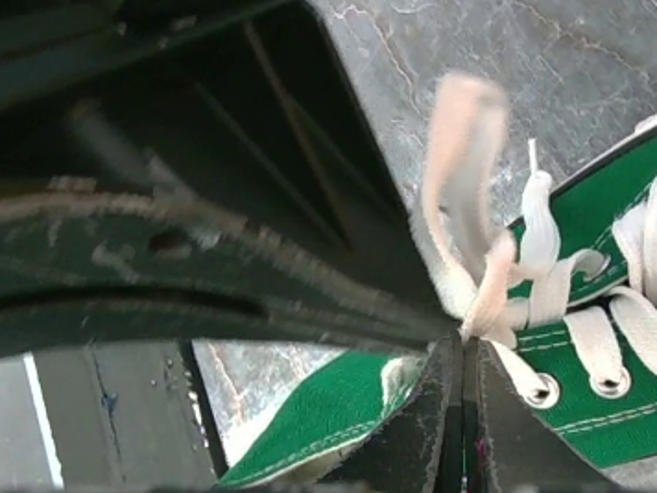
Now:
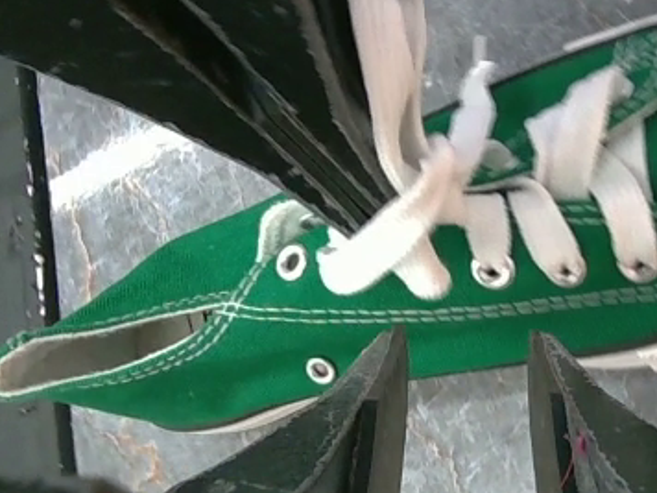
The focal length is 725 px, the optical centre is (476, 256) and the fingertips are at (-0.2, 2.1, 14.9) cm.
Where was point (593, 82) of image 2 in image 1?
out of view
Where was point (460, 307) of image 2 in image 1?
[587, 419]
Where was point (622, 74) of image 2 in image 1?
out of view
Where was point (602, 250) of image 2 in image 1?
out of view
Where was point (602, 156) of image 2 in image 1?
out of view
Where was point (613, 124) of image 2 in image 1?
out of view
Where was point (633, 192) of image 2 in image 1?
out of view
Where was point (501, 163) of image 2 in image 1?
[596, 268]
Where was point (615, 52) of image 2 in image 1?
out of view
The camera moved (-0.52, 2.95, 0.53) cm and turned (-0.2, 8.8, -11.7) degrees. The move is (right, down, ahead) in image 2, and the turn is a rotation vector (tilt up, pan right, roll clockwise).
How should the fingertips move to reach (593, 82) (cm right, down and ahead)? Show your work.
Same point in image 1: out of view, so can't triangulate
Estimated depth ≈ 17.4 cm
Right of the camera = (x − centre x) × depth / focal length = (593 − 476) × 17.4 / 725 = 2.8 cm
Down from the camera = (y − centre y) × depth / focal length = (82 − 256) × 17.4 / 725 = -4.2 cm
Offset = (right, down, depth) − fingertips = (2.8, -4.2, 17.4) − (-0.2, 2.1, 14.9) = (3.0, -6.3, 2.5) cm
Between the fingers? no
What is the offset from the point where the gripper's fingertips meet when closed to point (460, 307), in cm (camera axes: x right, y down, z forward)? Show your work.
Same point in image 1: (587, 419)
Lens distortion: small
With the camera's turn undone = (587, 419) rotated by (0.2, -8.8, 11.7) degrees = (441, 423)
Shift in y = 423 − 307 = 116 px
Pixels from centre = 423 − 256 = 167 px
Depth = (focal length × move down − pixels from centre × move ahead) / shift = (725 × 2.95 − 167 × 0.53) / 116 = (2138.75 − 88.51) / 116 = 2050.24 / 116 = 17.7 cm
Right of the camera = (x − centre x) × depth / focal length = (460 − 476) × 17.7 / 725 = -0.4 cm
Down from the camera = (y − centre y) × depth / focal length = (307 − 256) × 17.7 / 725 = 1.2 cm
Offset = (right, down, depth) − fingertips = (-0.4, 1.2, 17.7) − (-0.2, 2.1, 14.9) = (-0.2, -0.9, 2.8) cm
Between the fingers? no
